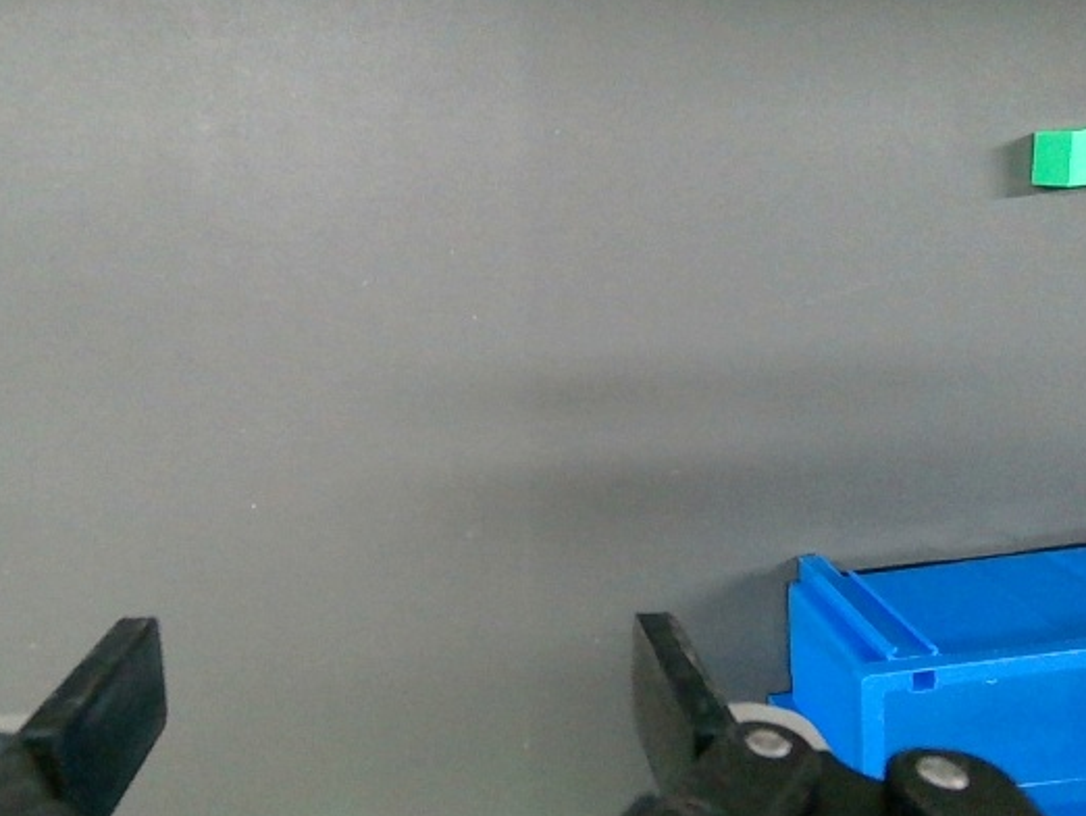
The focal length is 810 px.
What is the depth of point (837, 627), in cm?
52.6
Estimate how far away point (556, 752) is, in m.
0.638
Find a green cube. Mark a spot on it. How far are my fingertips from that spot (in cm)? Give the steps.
Where the fingertips would meet: at (401, 669), depth: about 16.4 cm
Green cube: at (1074, 159), depth: about 51.0 cm
Forward = object depth - fingertip depth = 51.0 - 16.4 = 34.6 cm
Right of the fingertips: about 40.8 cm
Down from the fingertips: about -19.3 cm
Straight-line distance = sqrt(forward^2 + right^2 + down^2) = sqrt(34.6^2 + 40.8^2 + (-19.3)^2) = 56.9 cm
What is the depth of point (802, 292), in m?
0.560
